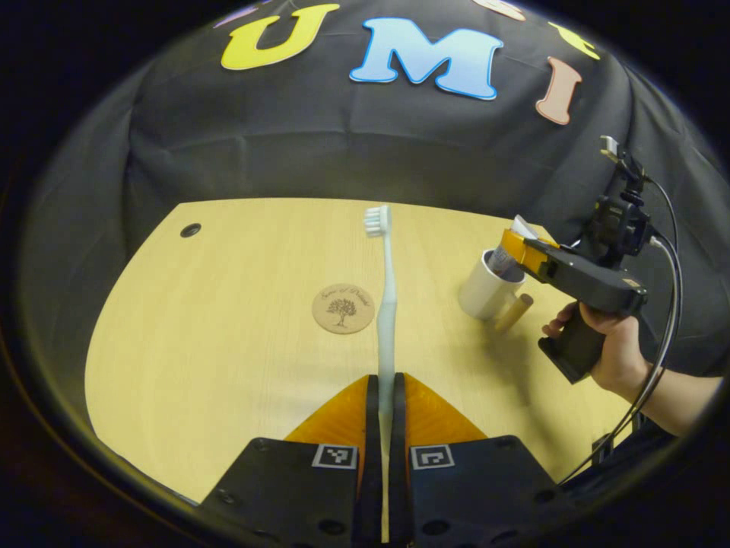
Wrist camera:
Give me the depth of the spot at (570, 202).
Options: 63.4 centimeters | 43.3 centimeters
63.4 centimeters
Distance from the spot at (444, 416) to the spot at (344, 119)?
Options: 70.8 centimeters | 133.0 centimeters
70.8 centimeters
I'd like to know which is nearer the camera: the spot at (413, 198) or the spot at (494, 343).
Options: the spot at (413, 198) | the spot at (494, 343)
the spot at (494, 343)
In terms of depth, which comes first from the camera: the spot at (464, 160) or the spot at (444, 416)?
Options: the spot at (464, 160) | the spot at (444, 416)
the spot at (444, 416)
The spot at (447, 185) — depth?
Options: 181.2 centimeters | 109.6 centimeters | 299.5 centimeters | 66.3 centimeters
66.3 centimeters
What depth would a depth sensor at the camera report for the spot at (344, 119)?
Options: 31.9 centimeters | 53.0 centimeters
53.0 centimeters
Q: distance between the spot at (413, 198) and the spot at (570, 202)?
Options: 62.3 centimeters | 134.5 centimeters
62.3 centimeters
